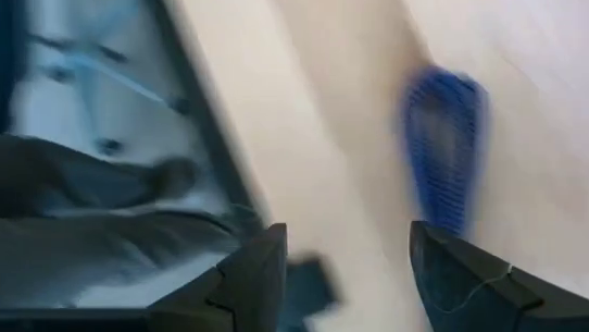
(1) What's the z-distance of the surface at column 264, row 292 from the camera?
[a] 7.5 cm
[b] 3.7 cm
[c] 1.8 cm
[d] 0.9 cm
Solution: a
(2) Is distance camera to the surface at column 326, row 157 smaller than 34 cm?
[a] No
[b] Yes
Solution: b
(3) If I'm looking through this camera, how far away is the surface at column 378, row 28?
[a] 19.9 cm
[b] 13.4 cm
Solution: b
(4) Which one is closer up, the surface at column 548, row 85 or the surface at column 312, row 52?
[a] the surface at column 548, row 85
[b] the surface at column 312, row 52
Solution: a
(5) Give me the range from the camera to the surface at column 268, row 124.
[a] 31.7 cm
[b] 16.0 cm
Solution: b
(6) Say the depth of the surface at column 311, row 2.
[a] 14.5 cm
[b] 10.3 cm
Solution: a
